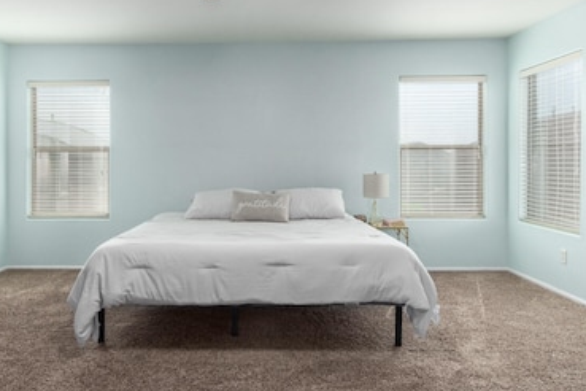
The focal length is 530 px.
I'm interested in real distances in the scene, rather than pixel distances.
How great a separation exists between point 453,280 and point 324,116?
206cm

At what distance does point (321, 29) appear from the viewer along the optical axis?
5.05m

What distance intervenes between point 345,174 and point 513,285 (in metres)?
1.89

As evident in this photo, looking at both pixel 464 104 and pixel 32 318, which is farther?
pixel 464 104

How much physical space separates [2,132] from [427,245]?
4678 mm

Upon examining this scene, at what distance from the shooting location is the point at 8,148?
5.56 meters

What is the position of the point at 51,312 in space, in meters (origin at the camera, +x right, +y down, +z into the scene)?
(-1.84, 0.88, 3.99)

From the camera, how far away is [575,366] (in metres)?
3.18

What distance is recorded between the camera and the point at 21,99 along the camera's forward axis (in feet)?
18.1

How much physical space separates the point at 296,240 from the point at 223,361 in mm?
919

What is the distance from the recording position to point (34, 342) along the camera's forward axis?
10.9 ft

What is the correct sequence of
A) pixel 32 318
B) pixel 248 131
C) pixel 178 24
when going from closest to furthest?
pixel 32 318 → pixel 178 24 → pixel 248 131

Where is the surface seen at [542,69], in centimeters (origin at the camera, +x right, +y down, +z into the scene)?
(229, -118, 506)

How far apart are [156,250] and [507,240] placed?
3997 millimetres

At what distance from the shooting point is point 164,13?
4420mm

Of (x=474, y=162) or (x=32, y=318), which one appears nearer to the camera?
(x=32, y=318)

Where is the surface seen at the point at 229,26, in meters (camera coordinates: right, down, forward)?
(-0.60, -1.60, 4.89)

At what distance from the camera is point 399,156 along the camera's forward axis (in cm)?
575

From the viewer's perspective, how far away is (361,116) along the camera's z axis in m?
5.69

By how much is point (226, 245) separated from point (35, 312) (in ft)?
5.76

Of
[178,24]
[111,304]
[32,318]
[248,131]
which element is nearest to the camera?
[111,304]

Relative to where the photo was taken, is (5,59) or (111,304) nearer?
(111,304)

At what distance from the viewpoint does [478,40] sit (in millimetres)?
5686
